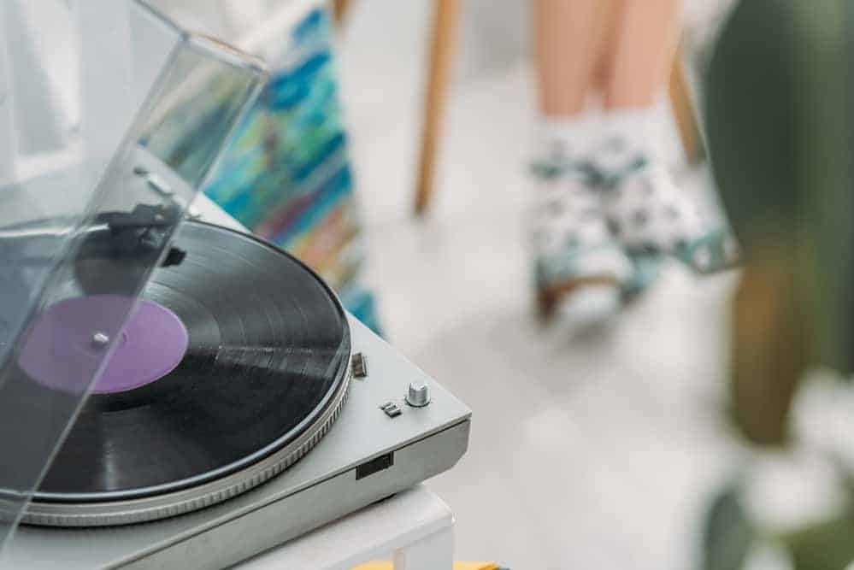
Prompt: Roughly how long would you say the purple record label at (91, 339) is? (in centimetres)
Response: Somewhere around 9.7 cm.

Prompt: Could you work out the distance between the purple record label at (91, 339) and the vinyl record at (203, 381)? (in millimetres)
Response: approx 73 mm

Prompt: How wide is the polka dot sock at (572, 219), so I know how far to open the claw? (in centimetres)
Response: roughly 8.4 cm

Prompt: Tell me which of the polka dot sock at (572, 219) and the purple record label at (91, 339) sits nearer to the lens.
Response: The purple record label, I think.

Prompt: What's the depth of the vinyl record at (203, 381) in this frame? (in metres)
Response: The vinyl record at (203, 381) sits about 1.048 m away.

